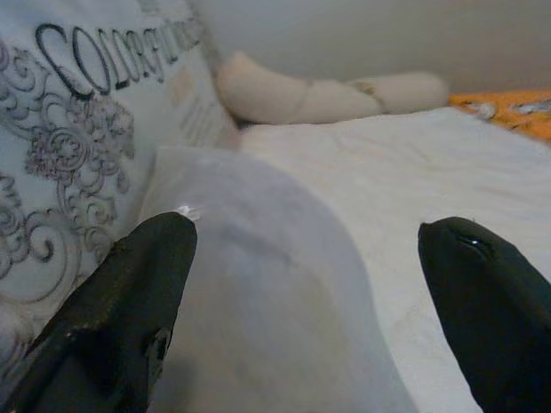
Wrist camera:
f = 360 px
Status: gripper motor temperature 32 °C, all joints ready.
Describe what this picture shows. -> Two dark gripper fingers reach toward a translucent, rounded item on a white surface, with a lettered, swirl-patterned item on the left and a rolled beige object and some orange patterned material at the back.
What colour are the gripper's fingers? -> The gripper's fingers are black.
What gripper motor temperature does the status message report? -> The status message reports a gripper motor temperature of 32 °C.
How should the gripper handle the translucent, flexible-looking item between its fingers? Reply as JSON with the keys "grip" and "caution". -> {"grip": "Close slowly on an edge with light, even force", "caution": "It looks thin and flexible, so avoid pulling hard or creasing it"}
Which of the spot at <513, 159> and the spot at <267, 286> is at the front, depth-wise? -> spot at <267, 286>
